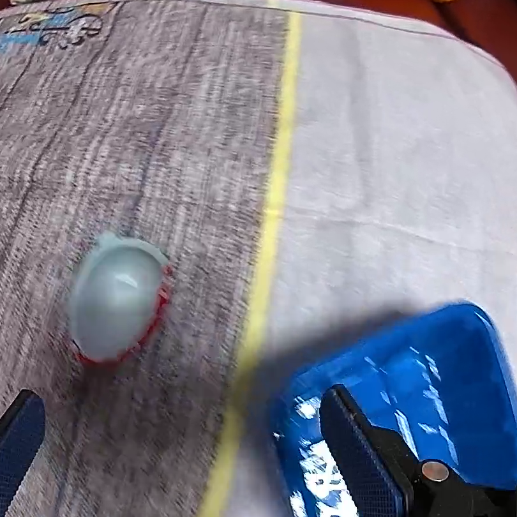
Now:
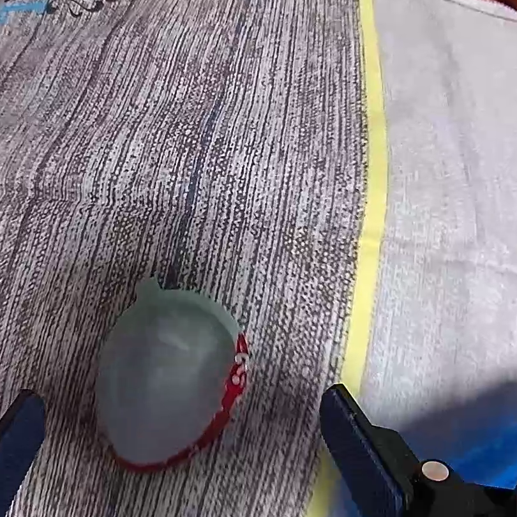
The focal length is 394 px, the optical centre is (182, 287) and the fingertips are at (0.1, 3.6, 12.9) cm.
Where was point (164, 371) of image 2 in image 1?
[115, 291]
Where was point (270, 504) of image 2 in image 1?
[198, 402]
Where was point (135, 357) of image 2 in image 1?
[96, 283]
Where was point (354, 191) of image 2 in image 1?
[261, 175]
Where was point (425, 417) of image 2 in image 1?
[321, 338]
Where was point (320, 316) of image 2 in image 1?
[233, 262]
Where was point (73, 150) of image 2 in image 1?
[59, 152]
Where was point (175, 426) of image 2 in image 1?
[124, 331]
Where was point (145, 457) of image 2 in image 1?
[102, 355]
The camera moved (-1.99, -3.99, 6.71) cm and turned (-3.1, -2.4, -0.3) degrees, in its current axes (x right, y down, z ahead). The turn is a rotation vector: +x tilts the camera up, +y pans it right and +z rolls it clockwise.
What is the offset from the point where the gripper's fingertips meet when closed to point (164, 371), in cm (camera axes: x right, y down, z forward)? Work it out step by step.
Match in image 1: (115, 291)
Lens distortion: small
With the camera's turn undone = (115, 291) rotated by (3.1, 2.4, 0.3) degrees = (132, 269)
Disparity in y = 269 - 371 = -102 px
Pixels from centre = 269 - 287 = -18 px
Depth = (focal length * move down - pixels from centre * move ahead) / disparity = (394 * (-3.99) - (-18) * 6.71) / (-102) = (-1572.06 - (-120.78)) / (-102) = -1451.28 / (-102) = 14.2 cm
Right of the camera = (x - centre x) * depth / focal length = (164 - 182) * 14.2 / 394 = -0.6 cm
Down from the camera = (y - centre y) * depth / focal length = (371 - 287) * 14.2 / 394 = 3.0 cm
From the fingertips = (right, down, depth) - fingertips = (-0.6, 3.0, 14.2) - (0.1, 3.6, 12.9) = (-0.7, -0.6, 1.3) cm
Between the fingers? maybe
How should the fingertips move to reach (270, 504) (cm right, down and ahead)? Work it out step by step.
Match in image 1: (198, 402)
Lens distortion: too large to triangulate
Depth by eye ≈ 14.5 cm
Right of the camera ≈ 3.7 cm
Down from the camera ≈ 9.2 cm
From the fingertips = (right, down, depth) - fingertips = (3.7, 9.2, 14.5) - (0.1, 3.6, 12.9) = (3.6, 5.6, 1.6) cm
Between the fingers? no
